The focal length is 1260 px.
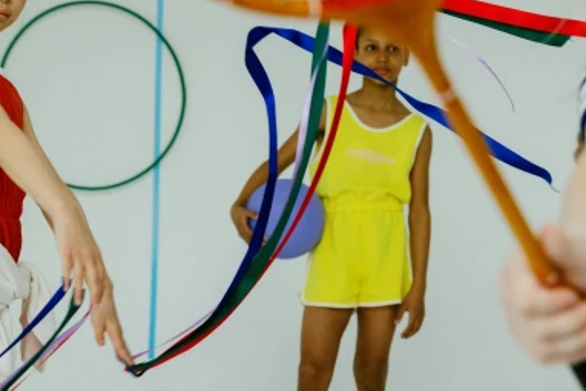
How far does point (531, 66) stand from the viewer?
3652 mm

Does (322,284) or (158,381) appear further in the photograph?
(158,381)

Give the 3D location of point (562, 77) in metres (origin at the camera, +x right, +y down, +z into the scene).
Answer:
(0.78, -0.34, 3.65)

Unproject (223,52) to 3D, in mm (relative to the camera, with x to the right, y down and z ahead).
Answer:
(-205, -420, 3691)

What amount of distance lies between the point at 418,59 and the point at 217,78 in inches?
111

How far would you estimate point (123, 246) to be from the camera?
3724 mm

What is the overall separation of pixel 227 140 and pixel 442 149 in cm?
63

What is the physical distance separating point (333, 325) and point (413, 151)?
452 millimetres

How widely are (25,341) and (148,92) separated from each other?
1841 millimetres

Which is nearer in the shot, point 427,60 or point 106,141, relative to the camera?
point 427,60

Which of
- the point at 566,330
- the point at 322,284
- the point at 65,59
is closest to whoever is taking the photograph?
the point at 566,330

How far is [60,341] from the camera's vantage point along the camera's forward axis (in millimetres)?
1931

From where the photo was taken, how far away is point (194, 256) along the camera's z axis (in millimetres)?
3698

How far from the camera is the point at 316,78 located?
1901 mm

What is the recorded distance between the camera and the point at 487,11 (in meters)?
2.01

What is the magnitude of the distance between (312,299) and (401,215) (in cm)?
29

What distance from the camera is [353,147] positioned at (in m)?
2.96

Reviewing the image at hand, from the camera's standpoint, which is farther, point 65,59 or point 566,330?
point 65,59

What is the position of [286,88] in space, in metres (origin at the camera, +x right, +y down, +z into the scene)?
(-0.02, -0.31, 3.60)

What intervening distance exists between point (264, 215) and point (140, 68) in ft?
6.36

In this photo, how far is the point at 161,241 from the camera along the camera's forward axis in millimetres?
3714

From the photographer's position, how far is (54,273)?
3.73 metres

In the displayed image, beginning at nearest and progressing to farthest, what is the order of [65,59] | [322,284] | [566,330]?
[566,330], [322,284], [65,59]
